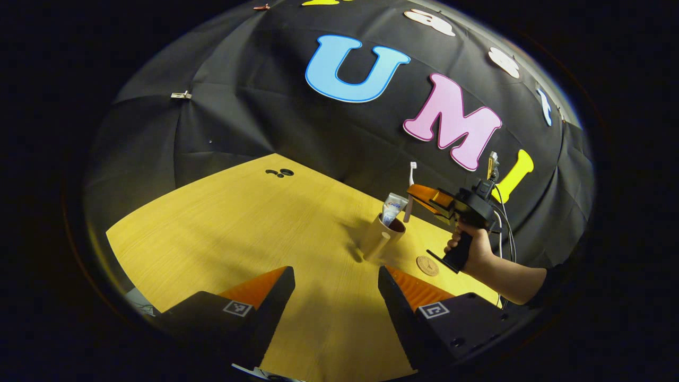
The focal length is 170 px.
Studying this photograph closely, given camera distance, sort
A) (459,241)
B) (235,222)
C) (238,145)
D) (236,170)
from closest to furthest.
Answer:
(459,241) < (235,222) < (236,170) < (238,145)

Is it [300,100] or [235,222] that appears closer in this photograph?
[235,222]

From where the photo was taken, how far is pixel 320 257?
29.2 cm

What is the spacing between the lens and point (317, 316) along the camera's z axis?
7.13 inches

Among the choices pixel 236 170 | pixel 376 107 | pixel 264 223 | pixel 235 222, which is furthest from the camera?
pixel 376 107

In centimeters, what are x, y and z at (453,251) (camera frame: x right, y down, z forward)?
(18.9, 10.7, 22.2)

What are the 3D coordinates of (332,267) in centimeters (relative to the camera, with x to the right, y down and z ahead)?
(-1.2, 14.9, 28.2)

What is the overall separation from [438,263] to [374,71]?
0.706 metres

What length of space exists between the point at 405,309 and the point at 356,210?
43.1 cm

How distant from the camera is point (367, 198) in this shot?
24.44 inches

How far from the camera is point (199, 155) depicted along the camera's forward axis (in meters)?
0.470

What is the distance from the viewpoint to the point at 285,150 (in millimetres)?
614

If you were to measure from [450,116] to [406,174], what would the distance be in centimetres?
29.3

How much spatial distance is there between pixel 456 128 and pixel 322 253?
0.594 meters

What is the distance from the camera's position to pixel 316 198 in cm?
47.4

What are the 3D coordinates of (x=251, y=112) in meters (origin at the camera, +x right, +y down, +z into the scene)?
(-0.324, -0.346, 0.499)

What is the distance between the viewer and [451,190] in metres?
0.561

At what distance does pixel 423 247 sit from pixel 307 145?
561 mm

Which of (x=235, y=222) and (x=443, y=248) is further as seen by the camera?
(x=443, y=248)

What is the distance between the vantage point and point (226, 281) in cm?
16.6

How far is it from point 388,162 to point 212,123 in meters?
0.674

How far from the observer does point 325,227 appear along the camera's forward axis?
37.8cm

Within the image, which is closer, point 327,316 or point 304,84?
point 327,316
